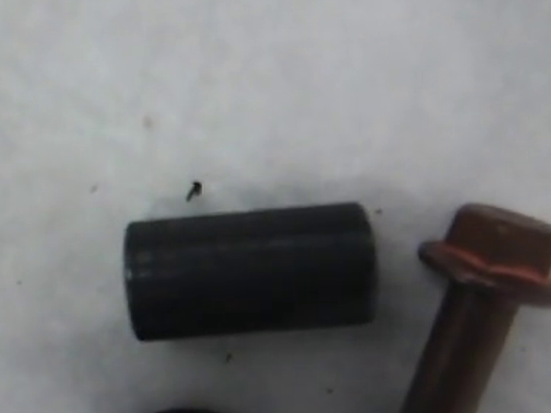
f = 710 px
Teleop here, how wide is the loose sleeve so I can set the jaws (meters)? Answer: 0.017 meters
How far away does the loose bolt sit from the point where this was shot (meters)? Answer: 0.104 meters
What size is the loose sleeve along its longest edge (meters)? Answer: 0.035 meters
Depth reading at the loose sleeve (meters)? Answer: 0.099 meters
